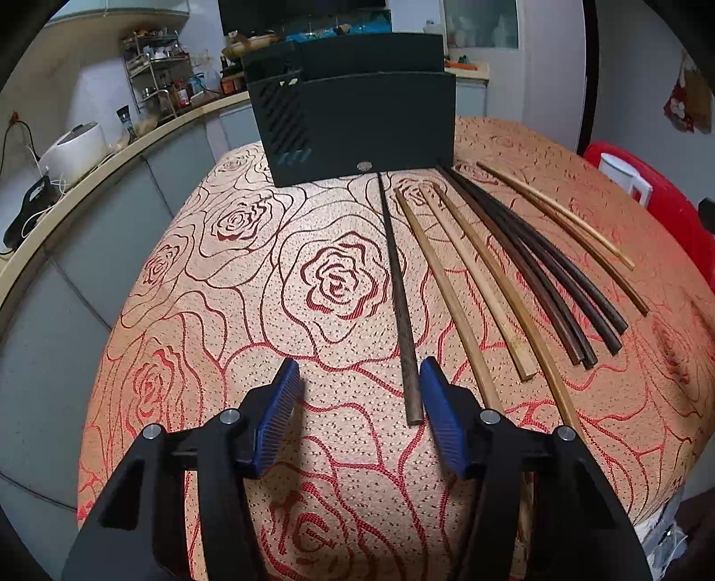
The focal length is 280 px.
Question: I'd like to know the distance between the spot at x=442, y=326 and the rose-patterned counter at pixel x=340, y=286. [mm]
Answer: 67

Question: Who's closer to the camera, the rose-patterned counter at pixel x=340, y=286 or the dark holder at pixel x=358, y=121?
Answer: rose-patterned counter

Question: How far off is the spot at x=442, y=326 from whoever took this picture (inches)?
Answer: 5.7

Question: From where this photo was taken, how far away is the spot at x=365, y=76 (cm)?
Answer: 20.0

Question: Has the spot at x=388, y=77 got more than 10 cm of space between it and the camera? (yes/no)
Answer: Yes.

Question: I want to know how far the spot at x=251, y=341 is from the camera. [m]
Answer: 0.151

